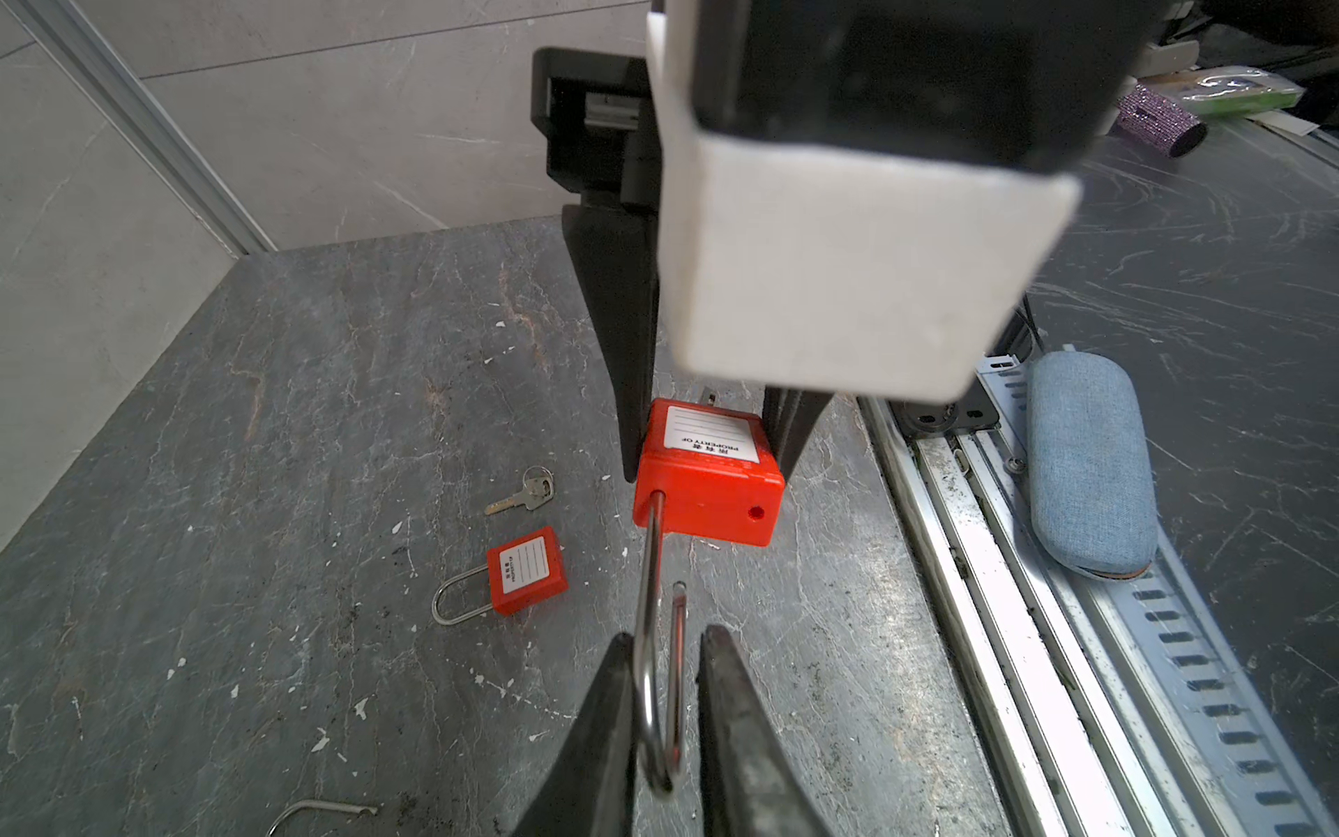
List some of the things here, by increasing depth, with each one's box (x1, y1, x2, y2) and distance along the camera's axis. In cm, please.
metal rail: [955, 432, 1177, 837], 22.9 cm
metal rail: [913, 437, 1134, 836], 22.9 cm
metal rail: [963, 358, 1339, 837], 23.1 cm
metal rail: [858, 398, 1068, 837], 23.4 cm
blue fabric case: [1027, 352, 1158, 578], 27.6 cm
metal key: [485, 467, 555, 515], 35.9 cm

